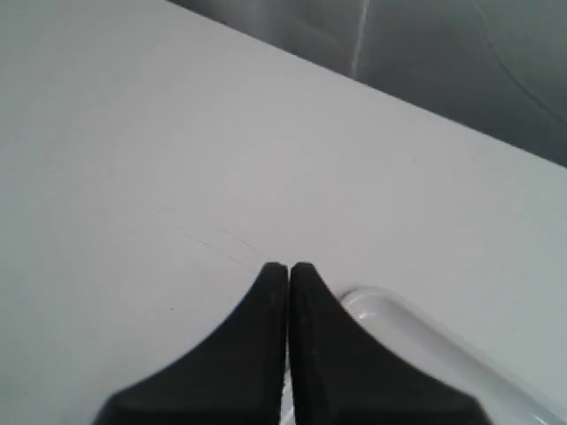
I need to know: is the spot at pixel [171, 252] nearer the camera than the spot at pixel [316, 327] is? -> No.
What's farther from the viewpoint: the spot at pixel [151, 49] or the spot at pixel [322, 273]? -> The spot at pixel [151, 49].
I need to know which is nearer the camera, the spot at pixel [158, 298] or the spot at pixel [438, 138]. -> The spot at pixel [158, 298].
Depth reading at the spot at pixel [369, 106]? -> 0.465 m.
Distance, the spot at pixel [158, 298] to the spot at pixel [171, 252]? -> 0.041 m.
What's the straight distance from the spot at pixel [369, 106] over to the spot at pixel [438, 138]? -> 0.079 m.
